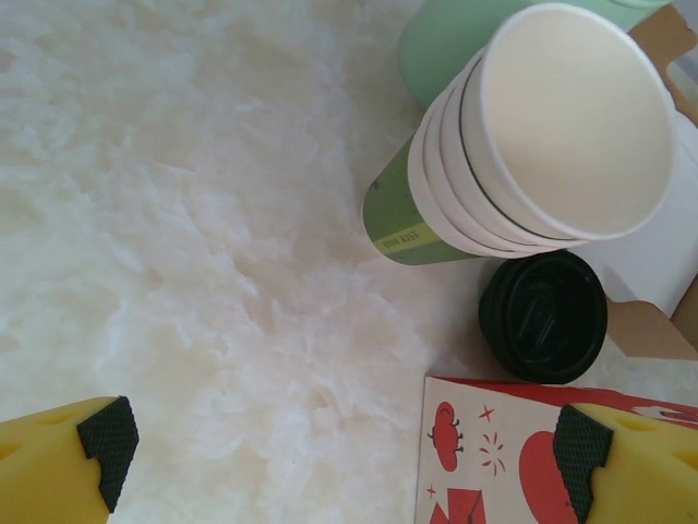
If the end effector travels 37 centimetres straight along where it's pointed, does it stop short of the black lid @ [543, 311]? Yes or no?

No

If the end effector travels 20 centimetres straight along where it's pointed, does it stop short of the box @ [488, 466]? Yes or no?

No

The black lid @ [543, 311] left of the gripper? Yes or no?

No

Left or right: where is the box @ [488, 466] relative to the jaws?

Right

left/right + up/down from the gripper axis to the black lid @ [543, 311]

13.9 centimetres to the right, 8.8 centimetres down

